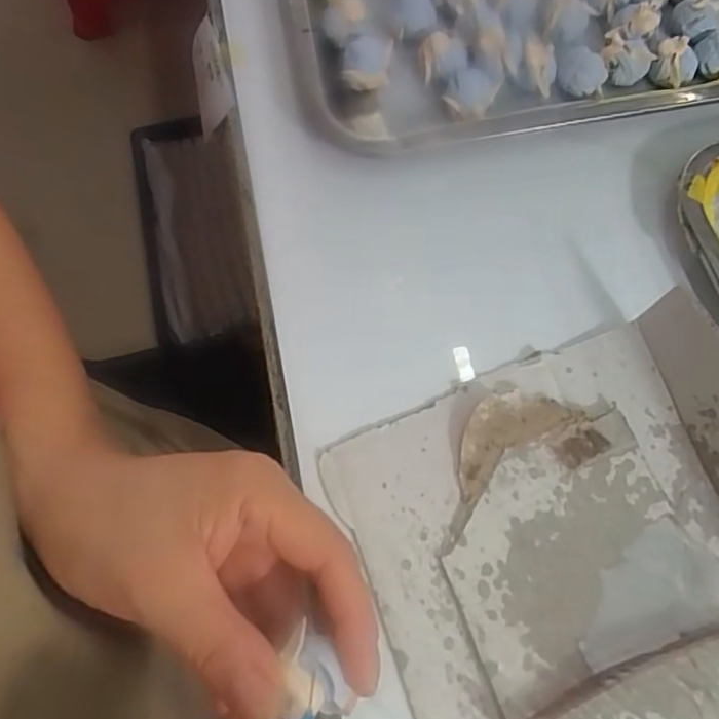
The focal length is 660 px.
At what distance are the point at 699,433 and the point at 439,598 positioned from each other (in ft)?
0.44

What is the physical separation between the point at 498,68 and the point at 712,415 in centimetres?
20.6

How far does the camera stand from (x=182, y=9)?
4.487 feet

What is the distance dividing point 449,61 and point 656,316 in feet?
0.58

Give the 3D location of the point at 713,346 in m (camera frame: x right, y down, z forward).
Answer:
(0.151, -0.006, 0.274)

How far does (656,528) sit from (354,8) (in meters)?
0.31

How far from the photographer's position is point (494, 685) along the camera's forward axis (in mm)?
278

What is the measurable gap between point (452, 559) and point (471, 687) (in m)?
0.05

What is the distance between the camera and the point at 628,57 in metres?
0.34

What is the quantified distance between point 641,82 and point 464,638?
0.987ft

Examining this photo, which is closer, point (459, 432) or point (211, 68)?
point (459, 432)

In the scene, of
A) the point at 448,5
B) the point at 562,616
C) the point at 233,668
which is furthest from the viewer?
the point at 448,5

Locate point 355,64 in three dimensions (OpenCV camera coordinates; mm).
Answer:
(-1, -167, 355)

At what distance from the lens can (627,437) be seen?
0.30 m

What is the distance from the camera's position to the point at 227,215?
1166 mm

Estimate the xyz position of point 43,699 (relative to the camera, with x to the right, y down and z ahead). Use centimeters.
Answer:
(-9.8, 10.4, 23.6)

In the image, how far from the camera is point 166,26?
140.8 cm

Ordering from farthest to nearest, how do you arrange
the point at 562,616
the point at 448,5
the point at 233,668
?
1. the point at 448,5
2. the point at 562,616
3. the point at 233,668

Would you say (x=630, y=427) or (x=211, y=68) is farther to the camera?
(x=211, y=68)

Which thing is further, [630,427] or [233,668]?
[630,427]

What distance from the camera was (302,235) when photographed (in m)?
0.46

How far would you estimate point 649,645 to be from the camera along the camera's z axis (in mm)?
278

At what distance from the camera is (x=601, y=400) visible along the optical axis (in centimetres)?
30.9
